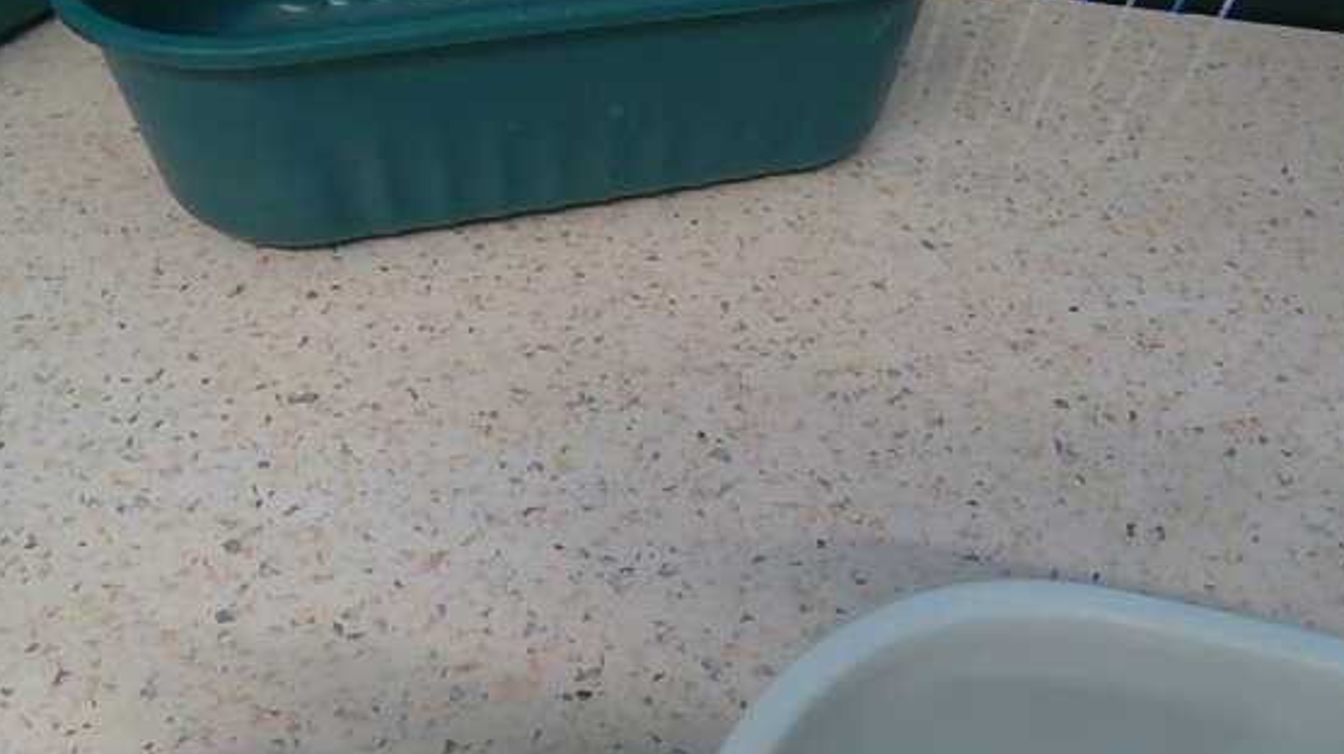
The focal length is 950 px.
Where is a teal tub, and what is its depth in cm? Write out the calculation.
Pixel: (508, 59)
Edge pixels: (109, 67), (898, 67)
Span in pixels = 898 − 109 = 789 px
Actual span ≈ 20.4 cm
Depth = focal length × actual span / span in pixels = 950 × 20.4 / 789 = 24.6 cm
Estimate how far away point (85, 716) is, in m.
0.177
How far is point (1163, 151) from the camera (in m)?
0.315
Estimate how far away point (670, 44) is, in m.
0.235
